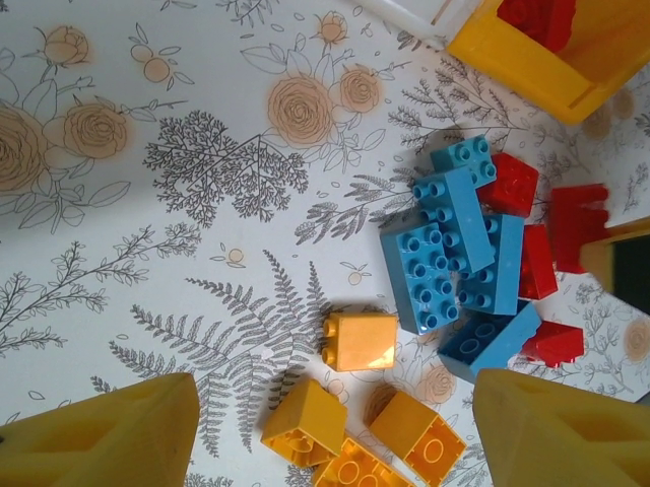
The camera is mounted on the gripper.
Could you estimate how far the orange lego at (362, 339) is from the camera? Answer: 22.8cm
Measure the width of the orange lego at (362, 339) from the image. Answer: 4.1cm
